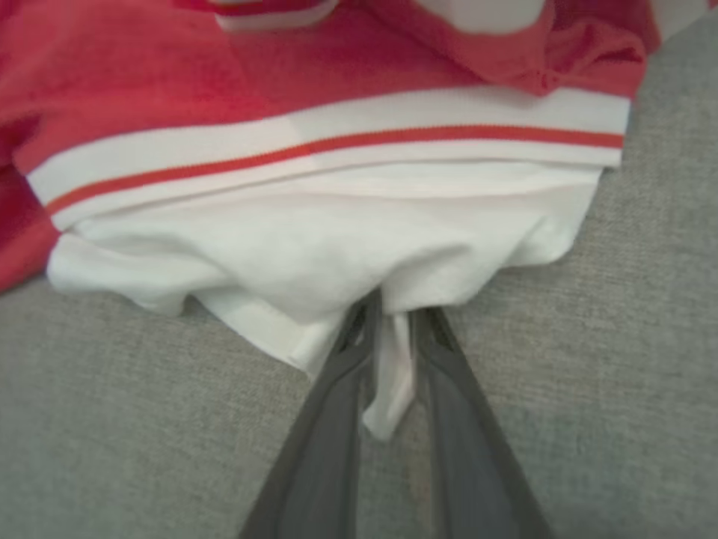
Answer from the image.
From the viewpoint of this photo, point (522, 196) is 3.5 inches away.
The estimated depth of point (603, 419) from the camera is 3.2 inches.
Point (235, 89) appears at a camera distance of 3.9 inches.
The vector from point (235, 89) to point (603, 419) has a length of 4.8 inches.
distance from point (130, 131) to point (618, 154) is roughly 4.9 inches
